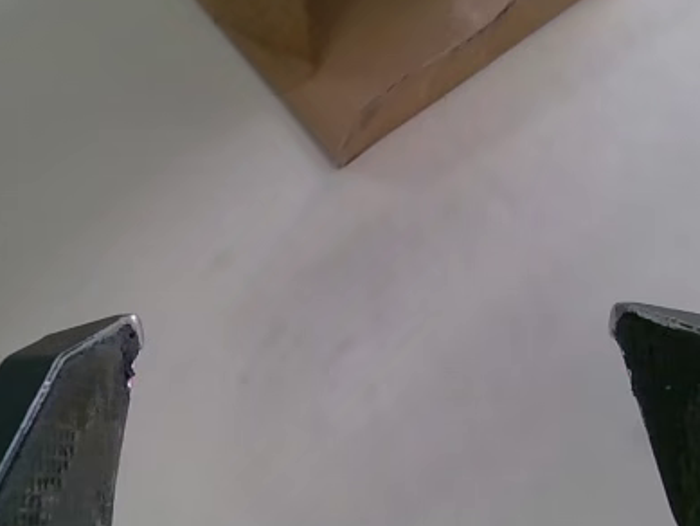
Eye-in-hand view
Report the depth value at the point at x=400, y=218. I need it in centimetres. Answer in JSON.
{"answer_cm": 18.5}
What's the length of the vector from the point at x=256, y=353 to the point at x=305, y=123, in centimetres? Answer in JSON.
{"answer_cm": 6.8}
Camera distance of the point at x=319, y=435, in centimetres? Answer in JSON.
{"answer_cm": 16.0}
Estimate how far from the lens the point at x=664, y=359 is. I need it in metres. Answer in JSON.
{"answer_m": 0.091}
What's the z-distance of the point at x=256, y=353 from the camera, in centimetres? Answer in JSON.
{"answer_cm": 17.4}
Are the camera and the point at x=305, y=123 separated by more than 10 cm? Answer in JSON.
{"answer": true}
